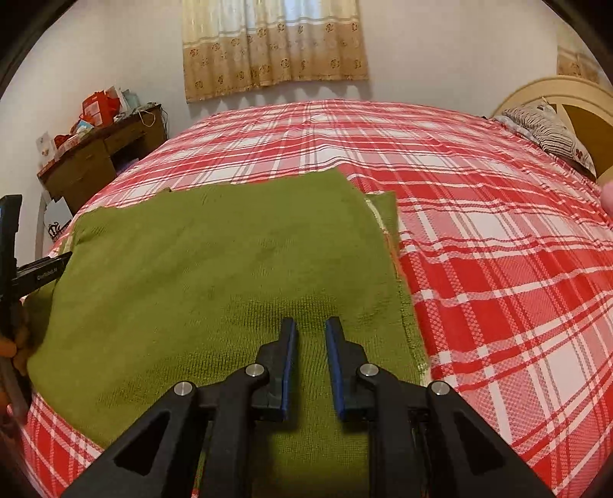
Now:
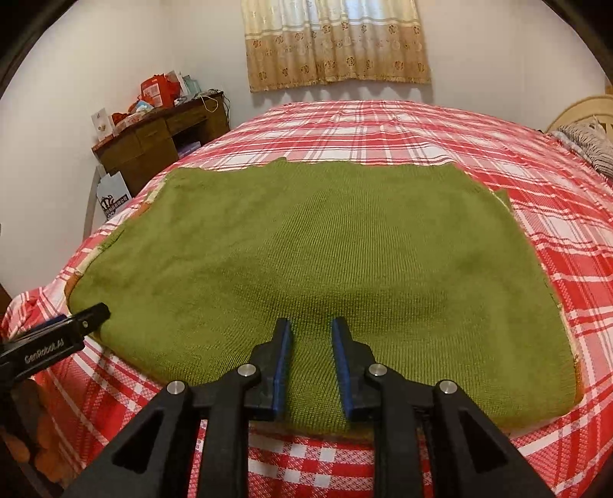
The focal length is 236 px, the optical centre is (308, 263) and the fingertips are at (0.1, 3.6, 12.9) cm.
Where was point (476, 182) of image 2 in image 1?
[356, 188]
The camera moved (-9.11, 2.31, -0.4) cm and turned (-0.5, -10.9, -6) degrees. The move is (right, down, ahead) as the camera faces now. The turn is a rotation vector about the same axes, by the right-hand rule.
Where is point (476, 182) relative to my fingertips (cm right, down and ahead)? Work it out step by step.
In image 1: (356, 188)
Lens distortion: too large to triangulate
Depth by eye ≈ 19.6 cm
Right of the camera ≈ 18.1 cm
Down from the camera ≈ -8.8 cm
Offset = (right, down, depth) - fingertips = (18.1, -8.8, 19.6) - (0.1, 3.6, 12.9) = (18.0, -12.4, 6.7) cm
Between the fingers? no
